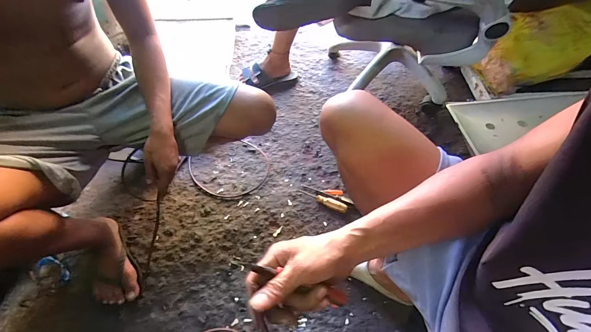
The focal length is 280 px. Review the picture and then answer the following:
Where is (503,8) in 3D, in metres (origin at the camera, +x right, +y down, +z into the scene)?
(0.488, -0.370, 0.662)

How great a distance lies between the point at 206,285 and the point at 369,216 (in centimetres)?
57.5

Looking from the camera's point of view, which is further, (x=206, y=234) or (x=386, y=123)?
(x=206, y=234)

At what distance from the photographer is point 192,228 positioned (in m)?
0.84

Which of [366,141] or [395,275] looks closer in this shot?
[366,141]

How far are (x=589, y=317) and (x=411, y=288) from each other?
0.919ft

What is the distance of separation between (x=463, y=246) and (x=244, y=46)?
1.29 meters

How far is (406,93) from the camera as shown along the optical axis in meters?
1.09

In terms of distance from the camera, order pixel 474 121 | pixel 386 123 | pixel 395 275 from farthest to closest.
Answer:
pixel 474 121, pixel 395 275, pixel 386 123

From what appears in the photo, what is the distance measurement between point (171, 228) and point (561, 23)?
138.3 cm

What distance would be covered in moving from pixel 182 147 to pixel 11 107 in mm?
343

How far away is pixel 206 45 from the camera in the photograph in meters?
1.59

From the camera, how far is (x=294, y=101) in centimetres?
111.6

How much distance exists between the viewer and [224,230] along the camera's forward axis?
83.2 cm

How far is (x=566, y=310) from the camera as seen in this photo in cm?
25.7

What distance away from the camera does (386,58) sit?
102.2cm

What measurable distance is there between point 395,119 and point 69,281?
35.71 inches

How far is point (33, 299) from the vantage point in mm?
731

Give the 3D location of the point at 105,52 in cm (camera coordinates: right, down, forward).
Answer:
(-44.8, -26.8, 66.6)

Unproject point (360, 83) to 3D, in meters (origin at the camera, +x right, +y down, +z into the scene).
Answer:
(0.234, -0.299, 1.019)

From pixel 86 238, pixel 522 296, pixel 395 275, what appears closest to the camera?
pixel 522 296

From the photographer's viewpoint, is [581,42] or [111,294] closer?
[111,294]

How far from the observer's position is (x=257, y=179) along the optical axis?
3.056 ft
